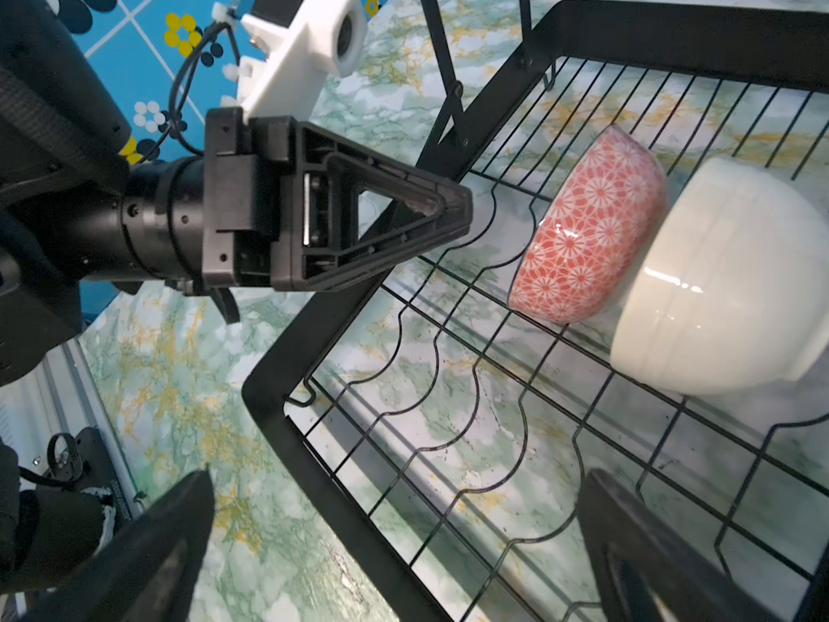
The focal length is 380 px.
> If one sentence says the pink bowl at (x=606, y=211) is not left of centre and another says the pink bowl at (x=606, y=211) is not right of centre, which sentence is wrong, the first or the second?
the second
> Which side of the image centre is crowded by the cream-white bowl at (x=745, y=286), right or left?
right
